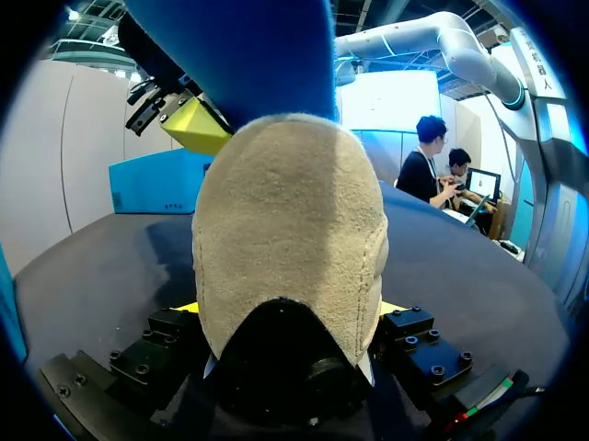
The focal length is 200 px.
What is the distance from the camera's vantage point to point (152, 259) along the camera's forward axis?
0.647 feet

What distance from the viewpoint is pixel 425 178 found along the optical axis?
1035mm

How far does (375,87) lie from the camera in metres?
1.412

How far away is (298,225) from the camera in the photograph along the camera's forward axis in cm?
5.6

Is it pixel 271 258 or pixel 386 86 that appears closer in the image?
pixel 271 258

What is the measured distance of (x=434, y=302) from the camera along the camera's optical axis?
0.437 feet

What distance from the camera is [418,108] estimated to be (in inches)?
48.81

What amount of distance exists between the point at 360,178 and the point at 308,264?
31 mm

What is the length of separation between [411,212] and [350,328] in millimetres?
454

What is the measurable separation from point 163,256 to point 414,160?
136.6 cm

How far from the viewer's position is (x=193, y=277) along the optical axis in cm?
17.6

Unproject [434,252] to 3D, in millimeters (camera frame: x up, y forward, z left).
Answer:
(-39, 224, -205)

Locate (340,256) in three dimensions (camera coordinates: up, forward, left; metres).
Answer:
(-0.009, 0.056, -0.014)

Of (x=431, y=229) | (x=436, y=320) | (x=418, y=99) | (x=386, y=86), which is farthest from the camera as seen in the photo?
(x=386, y=86)

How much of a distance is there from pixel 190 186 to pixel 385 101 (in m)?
1.877

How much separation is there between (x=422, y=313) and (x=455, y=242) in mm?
291

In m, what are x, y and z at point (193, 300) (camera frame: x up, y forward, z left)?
(-0.065, 0.143, 0.085)

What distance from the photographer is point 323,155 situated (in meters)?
0.055

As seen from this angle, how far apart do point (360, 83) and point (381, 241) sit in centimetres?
214.4

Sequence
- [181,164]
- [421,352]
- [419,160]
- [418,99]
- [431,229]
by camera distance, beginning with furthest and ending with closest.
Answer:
[418,99], [419,160], [181,164], [431,229], [421,352]

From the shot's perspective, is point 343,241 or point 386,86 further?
point 386,86

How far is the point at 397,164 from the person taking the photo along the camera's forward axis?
1869 mm

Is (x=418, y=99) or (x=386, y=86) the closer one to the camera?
(x=418, y=99)
